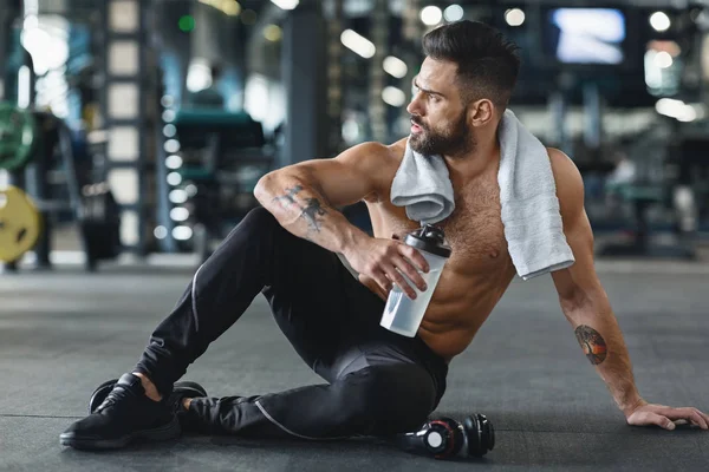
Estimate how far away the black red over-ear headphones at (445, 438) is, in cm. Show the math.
Opposite edges: (396, 438), (495, 436)
Real size ≈ 17.0 cm
Size in pixels = √((495 - 396)² + (438 - 436)²) = 99 px
Focal length ≈ 1000 px
Depth = focal length · real size / size in pixels = 1000 · 17.0 / 99 = 171.7 cm
